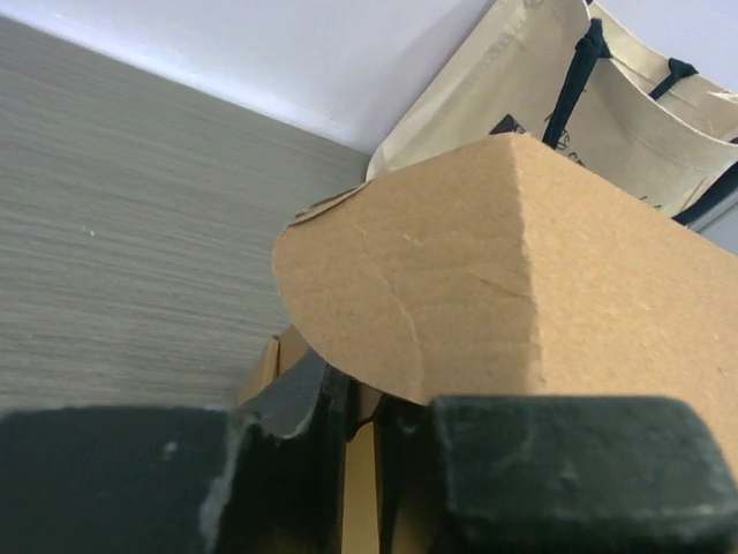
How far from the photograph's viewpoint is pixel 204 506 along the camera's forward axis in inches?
1.18

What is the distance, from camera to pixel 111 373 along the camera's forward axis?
0.793 feet

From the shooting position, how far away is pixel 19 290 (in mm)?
246

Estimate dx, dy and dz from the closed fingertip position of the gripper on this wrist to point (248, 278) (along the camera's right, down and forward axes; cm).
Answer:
(-8.6, -1.9, 18.3)

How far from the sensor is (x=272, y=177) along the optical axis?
426 millimetres

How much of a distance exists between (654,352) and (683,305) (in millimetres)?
19

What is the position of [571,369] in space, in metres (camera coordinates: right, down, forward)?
(0.027, 0.012, 0.060)

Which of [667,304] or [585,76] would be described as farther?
[585,76]

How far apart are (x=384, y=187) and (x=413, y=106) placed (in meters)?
0.486

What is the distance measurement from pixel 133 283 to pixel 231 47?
30.5cm

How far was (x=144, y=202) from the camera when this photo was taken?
1.082ft

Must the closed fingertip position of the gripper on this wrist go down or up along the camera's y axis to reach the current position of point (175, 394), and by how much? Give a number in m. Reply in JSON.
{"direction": "down", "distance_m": 0.046}

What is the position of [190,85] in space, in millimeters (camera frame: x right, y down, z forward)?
(-186, -200, 465)

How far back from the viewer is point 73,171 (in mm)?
316

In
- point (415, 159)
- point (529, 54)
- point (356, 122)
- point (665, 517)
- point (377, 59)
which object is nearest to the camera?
point (665, 517)

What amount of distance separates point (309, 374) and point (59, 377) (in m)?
0.196

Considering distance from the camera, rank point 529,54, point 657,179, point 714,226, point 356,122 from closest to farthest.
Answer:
point 657,179 < point 529,54 < point 356,122 < point 714,226

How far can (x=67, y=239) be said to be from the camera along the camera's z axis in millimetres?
280

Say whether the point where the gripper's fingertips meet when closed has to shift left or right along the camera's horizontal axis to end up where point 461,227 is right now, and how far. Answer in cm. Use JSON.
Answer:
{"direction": "right", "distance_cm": 1.8}

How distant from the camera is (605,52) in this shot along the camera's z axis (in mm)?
302

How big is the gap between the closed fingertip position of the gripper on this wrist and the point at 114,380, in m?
0.165

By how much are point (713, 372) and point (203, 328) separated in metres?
0.267

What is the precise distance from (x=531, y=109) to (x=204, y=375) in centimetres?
33.4

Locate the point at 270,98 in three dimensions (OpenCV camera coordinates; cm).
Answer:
(-11.3, -20.4, 51.0)

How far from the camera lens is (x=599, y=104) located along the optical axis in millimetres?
318

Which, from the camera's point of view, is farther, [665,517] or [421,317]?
[421,317]
